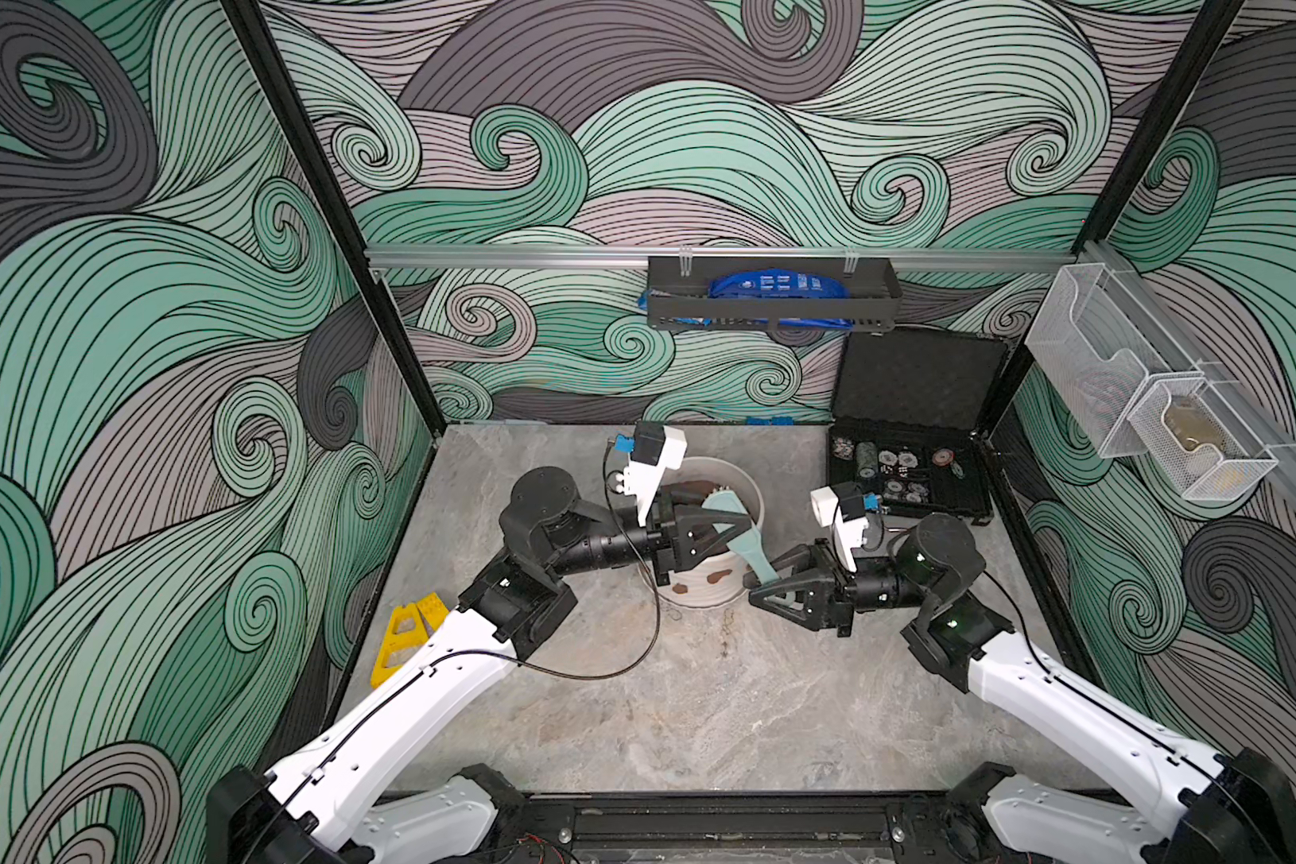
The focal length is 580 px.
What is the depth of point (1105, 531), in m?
0.935
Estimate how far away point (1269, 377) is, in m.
0.671
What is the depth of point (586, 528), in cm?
53.4
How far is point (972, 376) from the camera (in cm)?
110.3
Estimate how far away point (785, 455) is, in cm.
119.3
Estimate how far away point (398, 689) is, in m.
0.450
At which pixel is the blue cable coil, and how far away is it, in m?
(758, 283), 0.943 m
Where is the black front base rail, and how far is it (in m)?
(552, 820), 0.760 m
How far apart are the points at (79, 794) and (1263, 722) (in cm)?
125.1
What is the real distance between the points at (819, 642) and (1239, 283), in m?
0.719
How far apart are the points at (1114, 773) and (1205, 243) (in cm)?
71.2
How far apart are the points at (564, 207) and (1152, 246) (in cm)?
88.3
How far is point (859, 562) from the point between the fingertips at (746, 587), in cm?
12.0
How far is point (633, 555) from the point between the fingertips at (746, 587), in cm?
13.8
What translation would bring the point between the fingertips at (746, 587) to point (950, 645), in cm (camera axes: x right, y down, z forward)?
19.1, 4.4, -5.8
